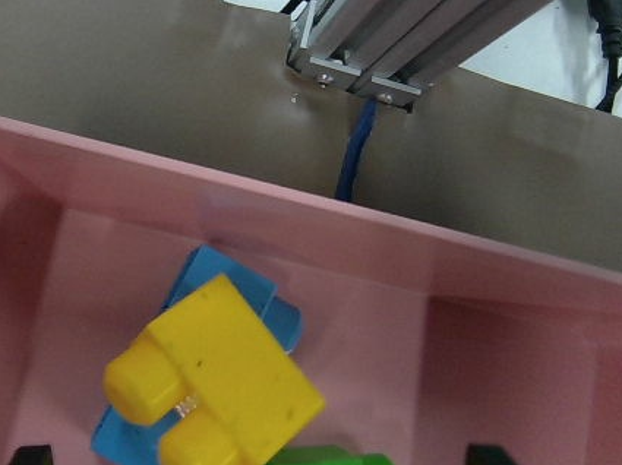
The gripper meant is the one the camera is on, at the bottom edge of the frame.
gripper tip distance to the pink box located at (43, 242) (cm) = 18.2
